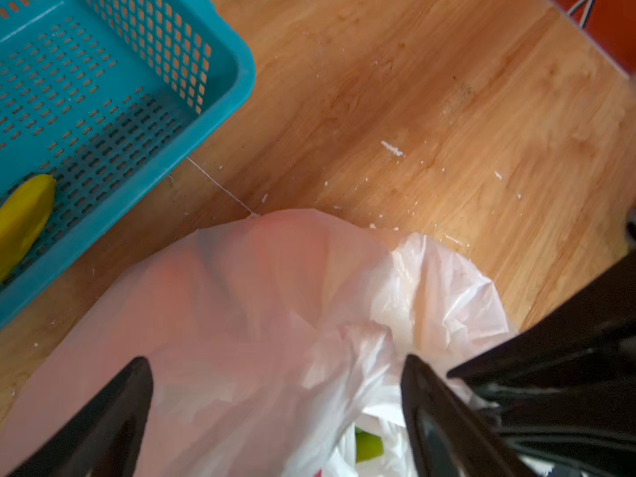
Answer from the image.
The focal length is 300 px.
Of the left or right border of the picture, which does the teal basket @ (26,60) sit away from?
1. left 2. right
2
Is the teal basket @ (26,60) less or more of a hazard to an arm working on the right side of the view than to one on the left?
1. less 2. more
1
